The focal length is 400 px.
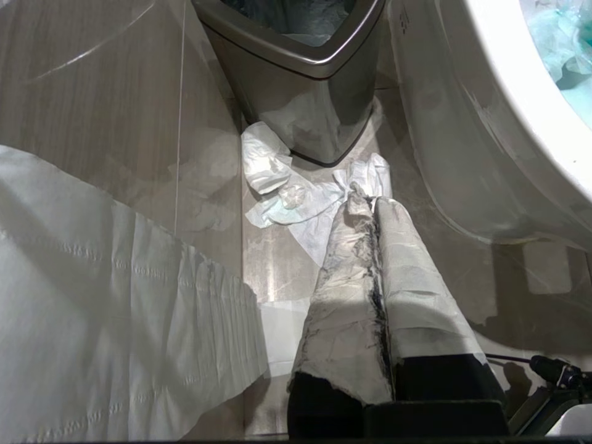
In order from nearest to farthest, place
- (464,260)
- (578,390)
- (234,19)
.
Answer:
(578,390) < (234,19) < (464,260)

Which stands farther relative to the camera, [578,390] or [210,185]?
[210,185]

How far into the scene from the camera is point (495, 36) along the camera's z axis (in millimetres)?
246

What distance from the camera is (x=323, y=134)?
2.049 feet

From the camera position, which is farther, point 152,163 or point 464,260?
point 464,260

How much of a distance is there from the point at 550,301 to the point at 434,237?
0.725 feet

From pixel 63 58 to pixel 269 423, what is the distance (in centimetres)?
56.8

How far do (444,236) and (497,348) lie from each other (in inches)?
8.07

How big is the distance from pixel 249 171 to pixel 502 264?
1.558ft

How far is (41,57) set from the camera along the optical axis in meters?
0.284

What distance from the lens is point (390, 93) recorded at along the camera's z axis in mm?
797

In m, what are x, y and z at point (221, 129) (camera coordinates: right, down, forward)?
(-0.118, -0.148, 0.663)

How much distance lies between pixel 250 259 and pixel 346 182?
220 millimetres

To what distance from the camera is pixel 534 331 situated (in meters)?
0.624

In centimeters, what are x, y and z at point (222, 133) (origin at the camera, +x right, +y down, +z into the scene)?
(-11.8, -14.4, 66.9)

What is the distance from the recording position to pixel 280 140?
74.4 cm

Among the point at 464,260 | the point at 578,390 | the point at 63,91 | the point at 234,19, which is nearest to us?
the point at 63,91

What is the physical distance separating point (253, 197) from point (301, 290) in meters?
0.191

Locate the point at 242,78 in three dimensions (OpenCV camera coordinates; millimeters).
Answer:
(-76, -210, 601)

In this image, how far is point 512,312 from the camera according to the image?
0.637m

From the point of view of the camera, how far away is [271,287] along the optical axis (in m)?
0.698

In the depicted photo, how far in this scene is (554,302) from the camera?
63.4 centimetres

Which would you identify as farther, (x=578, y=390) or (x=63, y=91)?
(x=578, y=390)
